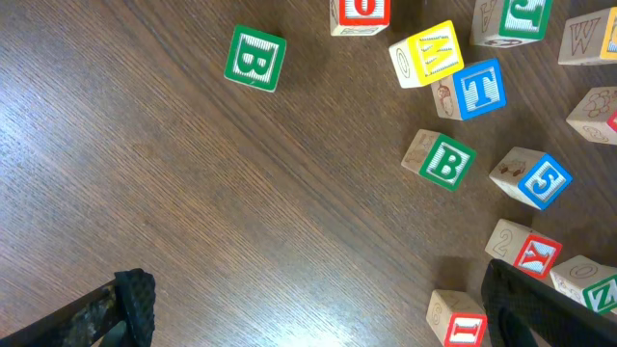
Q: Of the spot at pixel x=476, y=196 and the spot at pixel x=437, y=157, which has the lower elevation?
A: the spot at pixel x=476, y=196
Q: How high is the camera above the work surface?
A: 0.222 metres
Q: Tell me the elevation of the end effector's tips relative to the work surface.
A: 0.137 metres
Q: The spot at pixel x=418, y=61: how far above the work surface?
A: 0.031 metres
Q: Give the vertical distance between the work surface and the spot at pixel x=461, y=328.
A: 0.030 metres
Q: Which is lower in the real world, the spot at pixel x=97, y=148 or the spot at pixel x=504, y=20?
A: the spot at pixel x=97, y=148
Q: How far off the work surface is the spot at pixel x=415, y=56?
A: 0.031 metres
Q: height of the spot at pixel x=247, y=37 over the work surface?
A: 0.031 metres
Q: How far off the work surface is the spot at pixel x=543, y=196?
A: 0.030 metres
